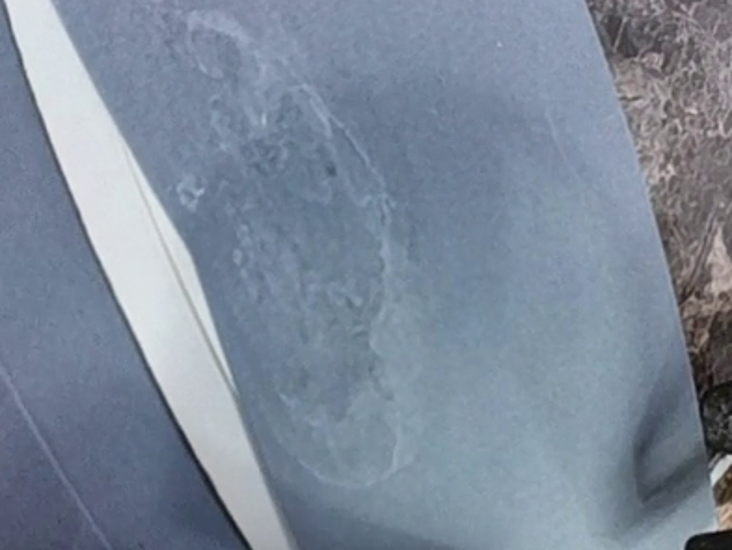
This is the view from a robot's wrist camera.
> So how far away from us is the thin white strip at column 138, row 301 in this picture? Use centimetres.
~7.9 centimetres.
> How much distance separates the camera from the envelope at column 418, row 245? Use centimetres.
~9.5 centimetres.
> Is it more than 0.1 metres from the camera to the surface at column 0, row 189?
No.
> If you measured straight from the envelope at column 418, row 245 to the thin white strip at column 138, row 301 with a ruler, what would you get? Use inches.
~1.6 inches.
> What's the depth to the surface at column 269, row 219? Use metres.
~0.086 metres.
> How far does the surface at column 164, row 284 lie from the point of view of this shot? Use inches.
~3.2 inches.
